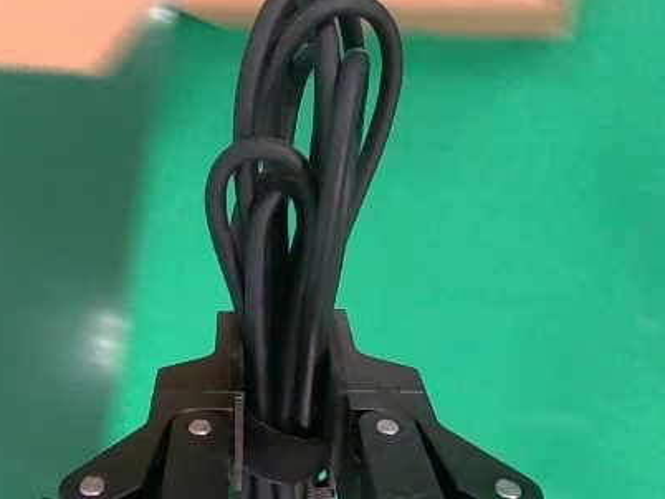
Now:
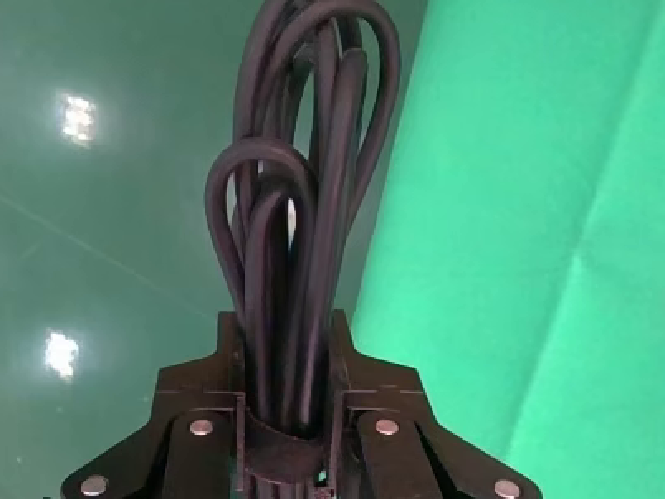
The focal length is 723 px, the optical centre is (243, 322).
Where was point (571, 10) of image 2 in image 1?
hidden
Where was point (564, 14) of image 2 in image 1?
hidden
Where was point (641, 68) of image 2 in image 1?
hidden
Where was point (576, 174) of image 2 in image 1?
hidden
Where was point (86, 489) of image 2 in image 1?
on the gripper
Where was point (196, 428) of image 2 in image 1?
on the gripper
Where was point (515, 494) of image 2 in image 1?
on the gripper
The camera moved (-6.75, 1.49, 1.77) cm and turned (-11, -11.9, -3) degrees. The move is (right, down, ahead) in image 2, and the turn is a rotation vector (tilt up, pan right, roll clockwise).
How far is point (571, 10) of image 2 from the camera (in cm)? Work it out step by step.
In image 1: hidden, so can't triangulate
Estimated depth ≈ 33.9 cm
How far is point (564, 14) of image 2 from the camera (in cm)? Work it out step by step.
In image 1: hidden, so can't triangulate
Estimated depth ≈ 34.1 cm
